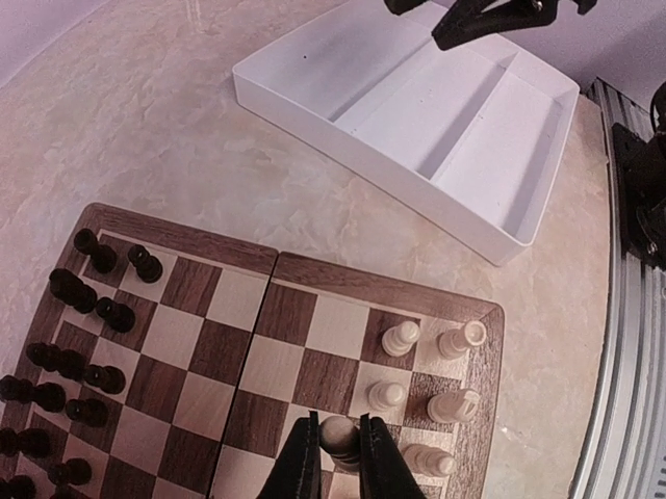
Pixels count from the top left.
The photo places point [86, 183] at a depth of 25.0 centimetres.
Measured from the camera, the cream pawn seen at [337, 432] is 8.8 centimetres away.
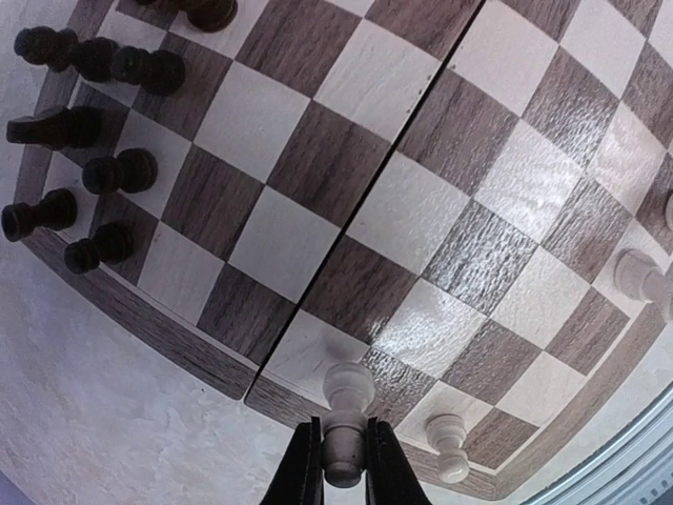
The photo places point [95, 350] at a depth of 17.7 centimetres.
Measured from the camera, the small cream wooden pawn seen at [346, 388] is 11.2 centimetres away.
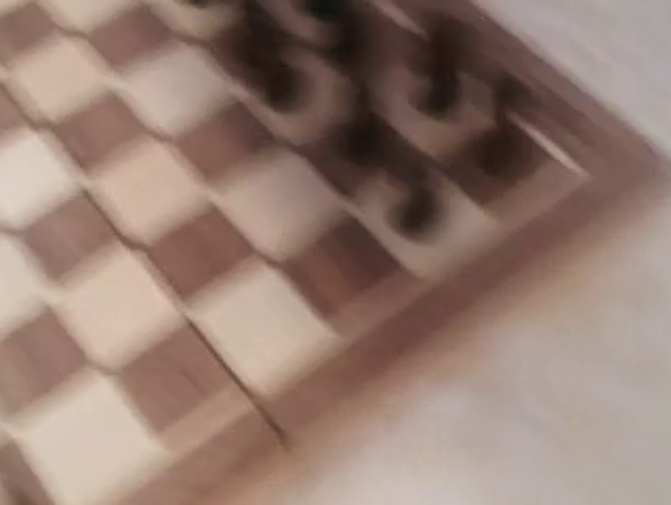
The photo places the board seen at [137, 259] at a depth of 31.3 centimetres.
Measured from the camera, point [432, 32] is 30.9 centimetres away.
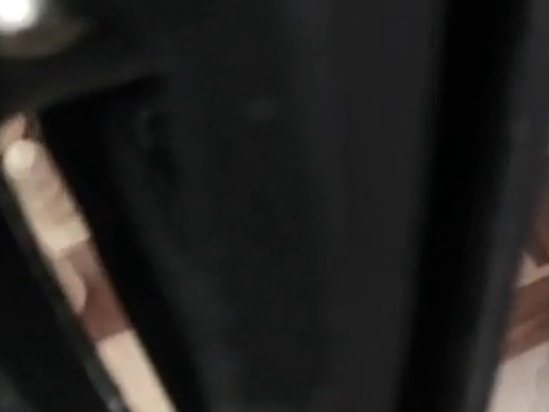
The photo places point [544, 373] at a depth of 29.0 centimetres.
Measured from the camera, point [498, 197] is 7.5 centimetres away.
